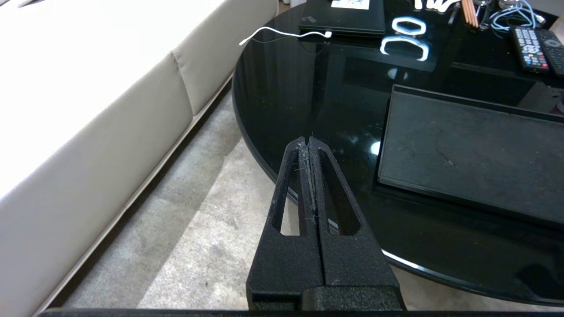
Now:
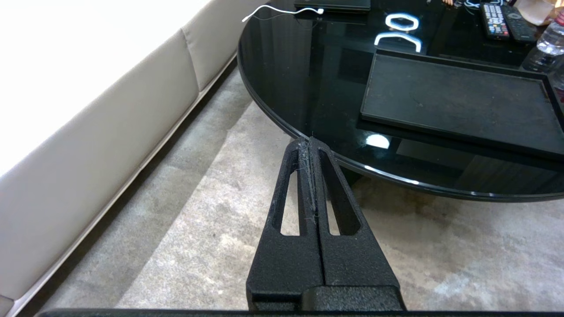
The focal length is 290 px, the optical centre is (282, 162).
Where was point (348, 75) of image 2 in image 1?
[361, 119]
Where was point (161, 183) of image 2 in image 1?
[150, 219]
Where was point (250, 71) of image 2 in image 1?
[245, 112]
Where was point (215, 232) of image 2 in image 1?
[207, 280]
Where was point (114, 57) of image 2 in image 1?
[92, 88]
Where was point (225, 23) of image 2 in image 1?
[223, 40]
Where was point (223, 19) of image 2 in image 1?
[220, 36]
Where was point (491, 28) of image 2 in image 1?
[527, 58]
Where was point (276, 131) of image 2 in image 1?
hidden
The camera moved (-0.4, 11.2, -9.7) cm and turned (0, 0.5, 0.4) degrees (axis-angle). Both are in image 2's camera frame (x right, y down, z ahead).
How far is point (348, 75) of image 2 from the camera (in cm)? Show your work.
Match in image 1: (361, 119)
Lens distortion: small
With the camera's turn undone = (361, 119) rotated by (0, -0.5, -0.4) degrees = (358, 119)
Shift in y = 119 − 75 = 44 px
Pixels from centre = 119 − 162 = -43 px
Depth = (focal length × move down − pixels from centre × move ahead) ÷ shift = (290 × 11.2 − (-43) × (-9.7)) ÷ 44 = (3248 − 417.1) ÷ 44 = 2830.9 ÷ 44 = 64.3 cm
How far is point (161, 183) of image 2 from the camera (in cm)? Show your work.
Match in image 1: (150, 219)
Lens distortion: small
With the camera's turn undone = (150, 219) rotated by (0, -0.5, -0.4) degrees = (147, 220)
Shift in y = 220 − 183 = 37 px
Pixels from centre = 220 − 162 = 58 px
Depth = (focal length × move down − pixels from centre × move ahead) ÷ shift = (290 × 11.2 − 58 × (-9.7)) ÷ 37 = (3248 − (-562.6)) ÷ 37 = 3810.6 ÷ 37 = 103.0 cm
